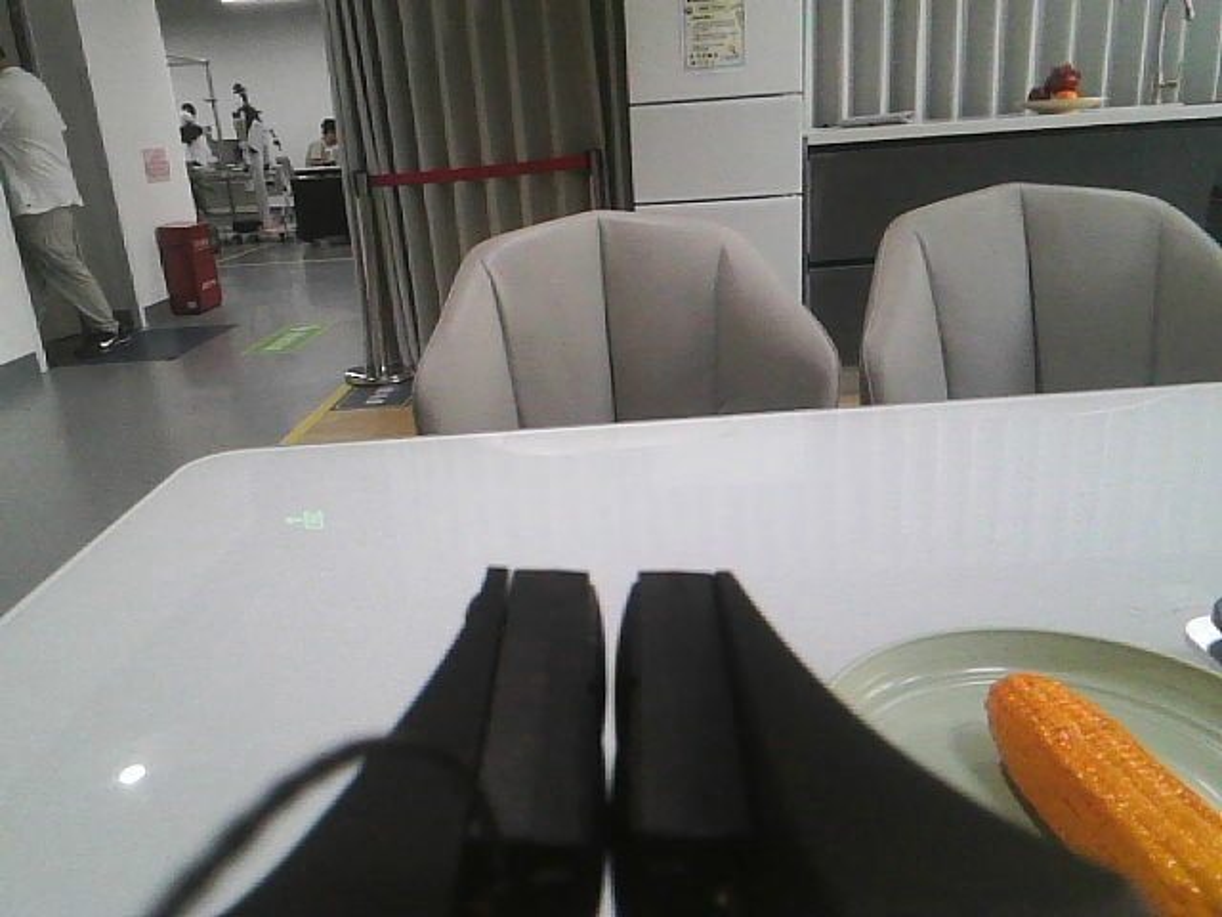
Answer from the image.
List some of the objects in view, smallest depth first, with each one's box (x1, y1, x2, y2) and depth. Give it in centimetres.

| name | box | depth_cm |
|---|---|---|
| orange bumpy vegetable | [987, 672, 1222, 917] | 32.9 |
| light green plate | [832, 630, 1222, 827] | 42.5 |
| beige upholstered chair | [414, 212, 838, 434] | 115.6 |
| beige upholstered chair | [861, 183, 1222, 403] | 117.0 |

